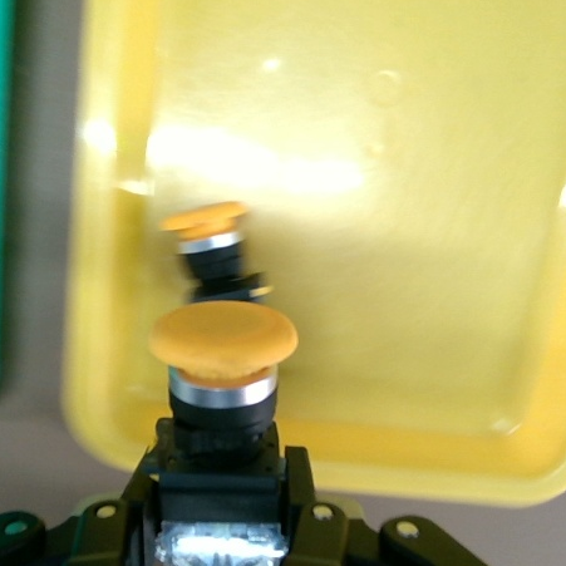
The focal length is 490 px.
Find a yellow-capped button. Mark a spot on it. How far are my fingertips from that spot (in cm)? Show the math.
Where the fingertips would meet: at (229, 476), depth ≈ 16.4 cm
Yellow-capped button: at (224, 344), depth ≈ 12.8 cm
Ahead = object depth - fingertip depth = 12.8 - 16.4 = -3.6 cm
Right of the fingertips ≈ 0.1 cm
Down from the fingertips ≈ -4.8 cm
Total distance = sqrt(ahead^2 + right^2 + down^2) = sqrt((-3.6)^2 + 0.1^2 + (-4.8)^2) = 6.0 cm
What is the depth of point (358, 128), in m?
0.234
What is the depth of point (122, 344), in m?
0.244
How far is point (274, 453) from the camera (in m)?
0.136
